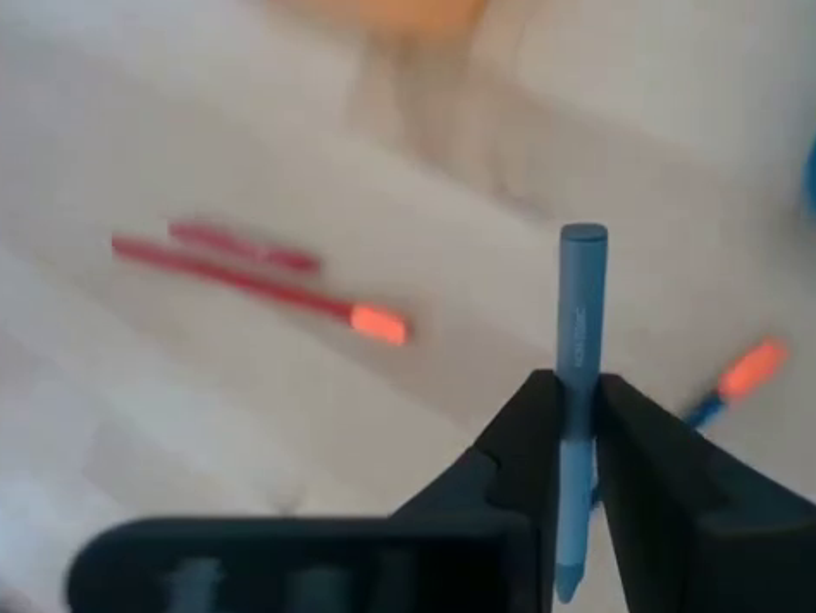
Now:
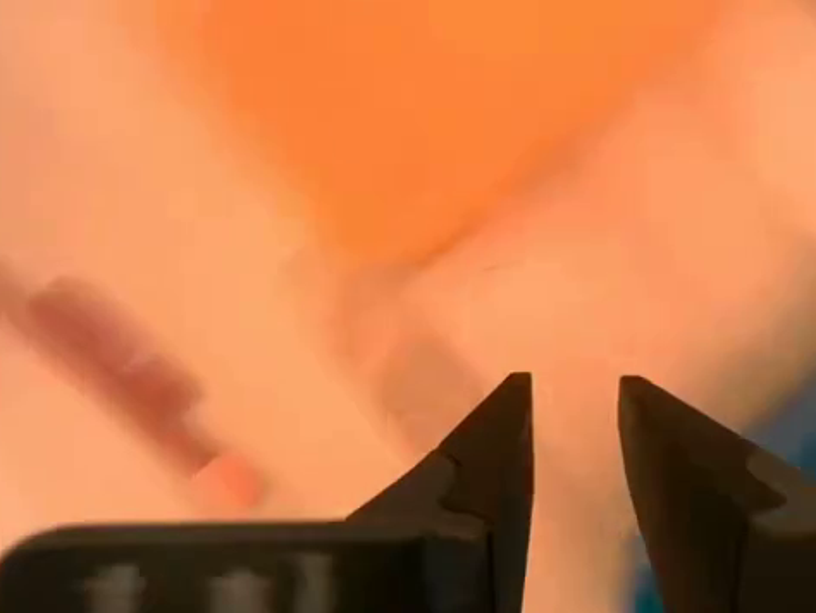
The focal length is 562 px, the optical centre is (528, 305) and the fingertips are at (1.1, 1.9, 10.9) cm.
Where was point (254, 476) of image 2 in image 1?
[401, 318]
